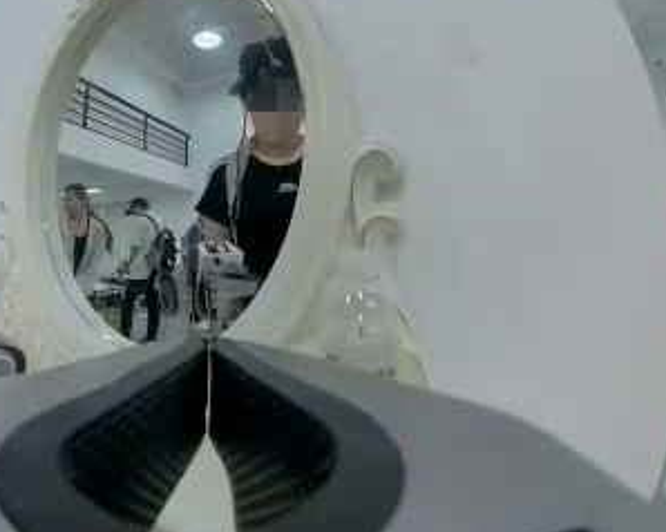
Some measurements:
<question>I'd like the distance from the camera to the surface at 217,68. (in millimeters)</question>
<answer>Approx. 389mm</answer>
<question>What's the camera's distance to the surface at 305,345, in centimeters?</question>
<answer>Approx. 34.8cm</answer>
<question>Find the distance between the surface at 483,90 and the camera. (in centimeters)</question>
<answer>Approx. 34.0cm</answer>
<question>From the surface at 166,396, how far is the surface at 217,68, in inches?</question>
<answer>Approx. 17.7in</answer>
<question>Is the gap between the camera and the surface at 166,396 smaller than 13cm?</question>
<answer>Yes</answer>
